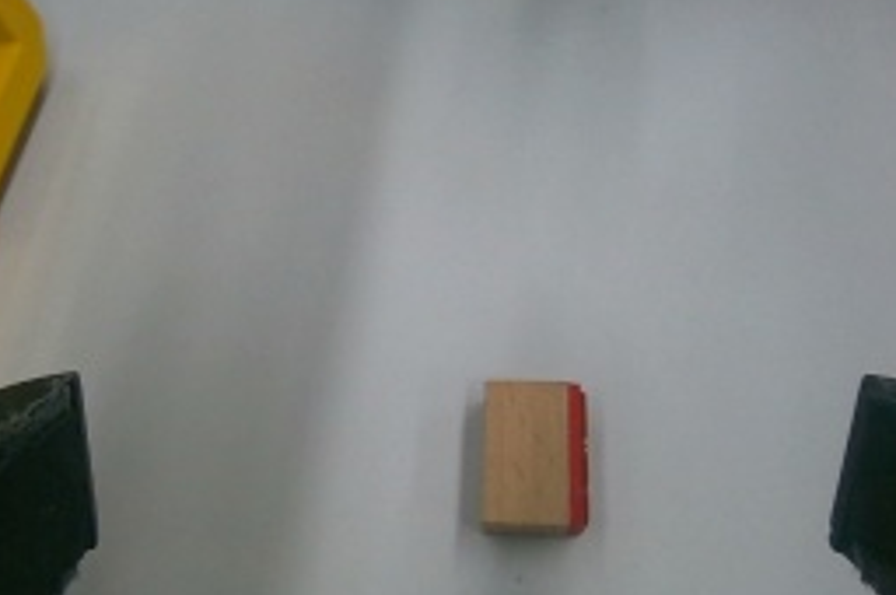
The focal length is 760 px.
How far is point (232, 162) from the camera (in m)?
0.247
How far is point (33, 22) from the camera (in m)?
0.250
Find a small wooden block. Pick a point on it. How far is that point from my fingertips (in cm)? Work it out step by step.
Where the fingertips would meet: pixel (460, 400), depth ≈ 11.4 cm
Small wooden block: pixel (537, 502), depth ≈ 17.5 cm
Forward = object depth − fingertip depth = 17.5 − 11.4 = 6.1 cm
Right of the fingertips ≈ 2.3 cm
Down from the fingertips ≈ 2.7 cm
Distance = √(forward² + right² + down²) = √(6.1² + 2.3² + 2.7²) = 7.1 cm
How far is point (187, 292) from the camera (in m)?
0.229
